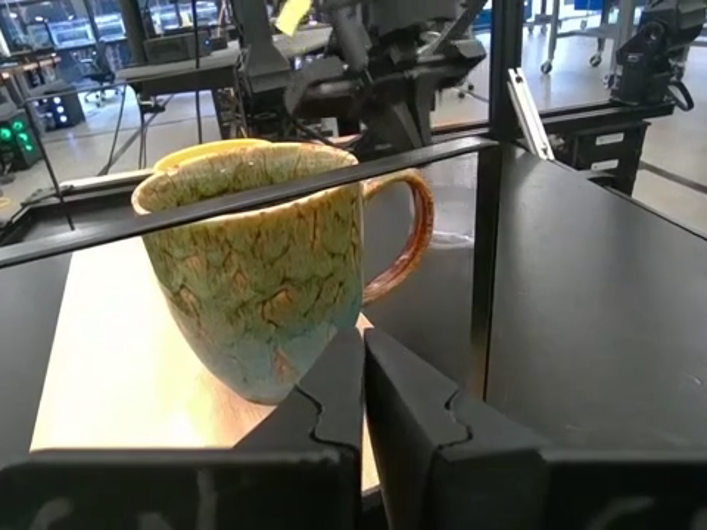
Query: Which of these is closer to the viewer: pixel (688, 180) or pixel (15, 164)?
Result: Pixel (688, 180).
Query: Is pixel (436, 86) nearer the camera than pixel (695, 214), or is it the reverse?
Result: Pixel (436, 86).
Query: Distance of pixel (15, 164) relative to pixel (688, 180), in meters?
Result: 5.41 metres.
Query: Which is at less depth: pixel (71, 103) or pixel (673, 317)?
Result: Pixel (673, 317).
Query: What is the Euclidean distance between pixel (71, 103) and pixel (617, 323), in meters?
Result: 5.37 metres.
